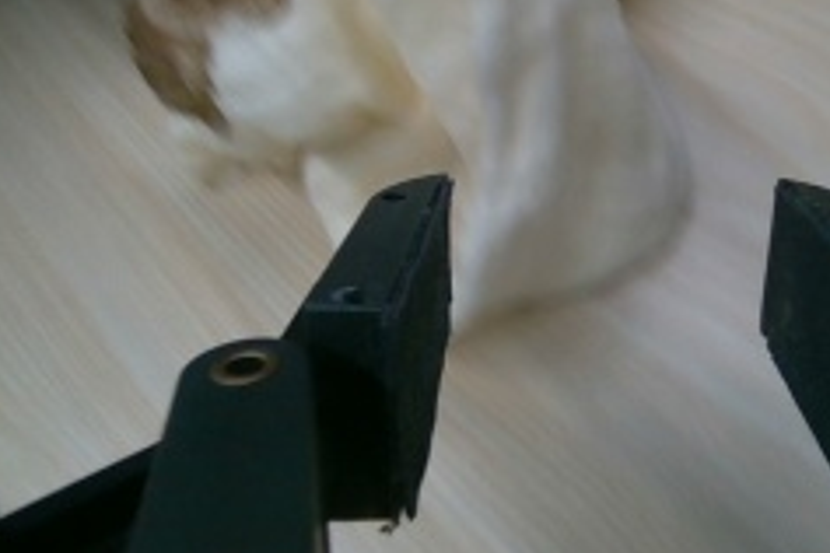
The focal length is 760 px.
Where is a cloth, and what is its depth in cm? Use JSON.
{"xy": [495, 71], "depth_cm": 15.2}
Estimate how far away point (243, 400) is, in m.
0.062
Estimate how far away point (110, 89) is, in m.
0.237
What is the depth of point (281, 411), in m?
0.061
